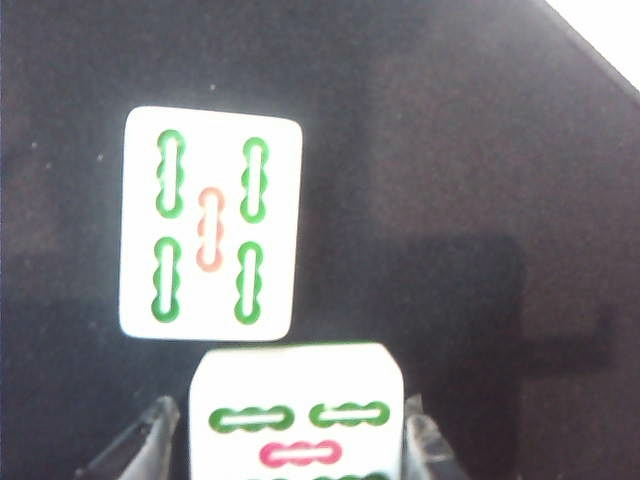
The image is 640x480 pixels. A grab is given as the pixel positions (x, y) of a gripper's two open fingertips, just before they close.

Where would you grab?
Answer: [[90, 221], [341, 230]]

